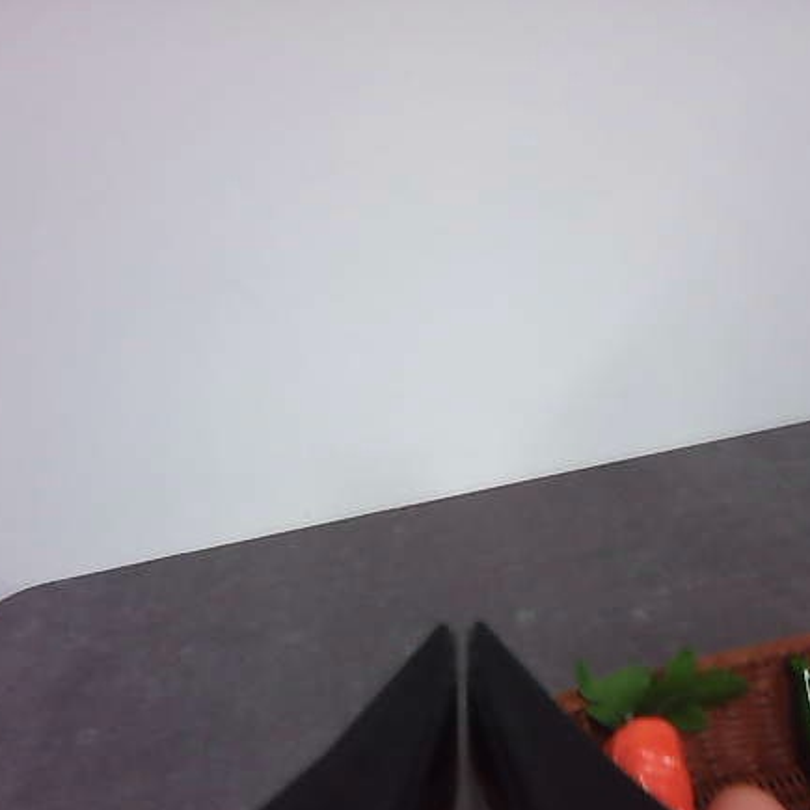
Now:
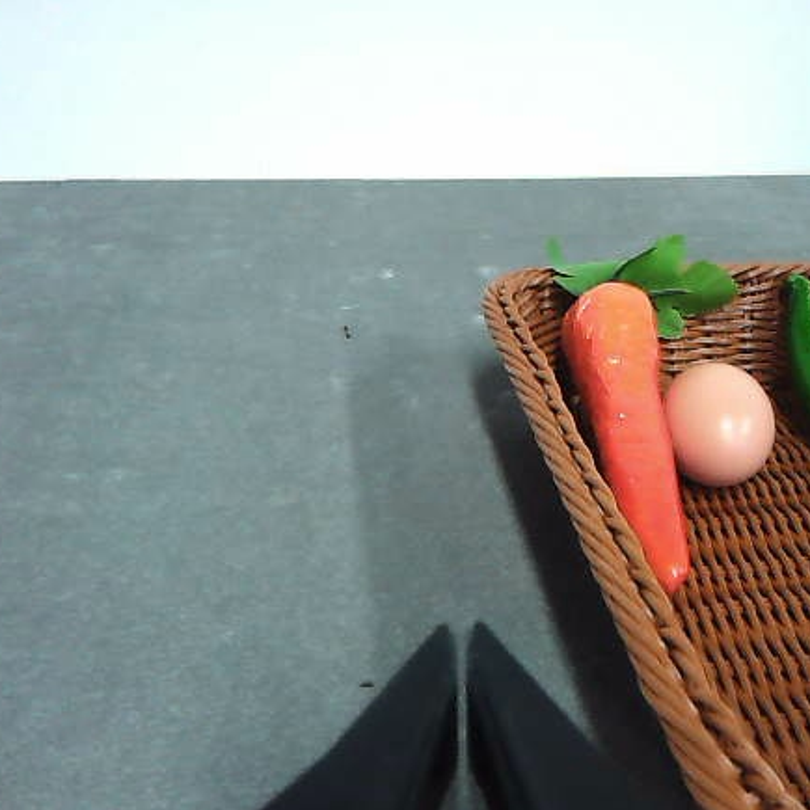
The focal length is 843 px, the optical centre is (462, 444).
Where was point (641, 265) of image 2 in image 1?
[662, 682]
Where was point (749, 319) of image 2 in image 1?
[764, 700]
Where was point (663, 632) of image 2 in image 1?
out of view
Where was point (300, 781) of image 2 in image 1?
on the gripper
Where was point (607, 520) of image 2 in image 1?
out of view
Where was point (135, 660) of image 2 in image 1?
out of view
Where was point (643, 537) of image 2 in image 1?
out of view
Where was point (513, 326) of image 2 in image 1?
hidden
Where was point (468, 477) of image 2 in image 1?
out of view
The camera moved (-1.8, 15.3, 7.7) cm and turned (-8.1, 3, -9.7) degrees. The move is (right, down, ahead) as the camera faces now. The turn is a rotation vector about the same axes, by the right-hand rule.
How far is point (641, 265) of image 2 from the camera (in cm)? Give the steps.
Match in image 1: (662, 682)
Lens distortion: small
Without the rotation = (662, 682) rotated by (8.1, -3, 9.7) degrees = (579, 581)
Shift in y = 581 - 265 = 316 px
Pixels from centre = 581 - 444 = 137 px
Depth = (focal length * move down - pixels from centre * move ahead) / shift = (843 * 15.3 - 137 * 7.7) / 316 = (12897.9 - 1054.9) / 316 = 11843 / 316 = 37.5 cm
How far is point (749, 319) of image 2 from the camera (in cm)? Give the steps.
Match in image 1: (764, 700)
Lens distortion: small
Without the rotation = (764, 700) rotated by (8.1, -3, 9.7) degrees = (671, 613)
Shift in y = 613 - 319 = 294 px
Pixels from centre = 613 - 444 = 169 px
Depth = (focal length * move down - pixels from centre * move ahead) / shift = (843 * 15.3 - 169 * 7.7) / 294 = (12897.9 - 1301.3) / 294 = 11596.6 / 294 = 39.4 cm
